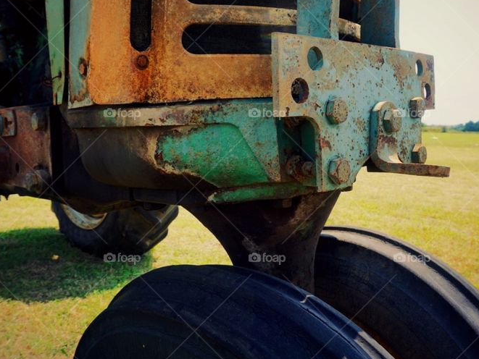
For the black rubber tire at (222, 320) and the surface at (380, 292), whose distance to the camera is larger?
the surface at (380, 292)
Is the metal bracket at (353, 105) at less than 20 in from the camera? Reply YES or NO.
NO
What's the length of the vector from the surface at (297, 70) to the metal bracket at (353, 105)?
6.0 in
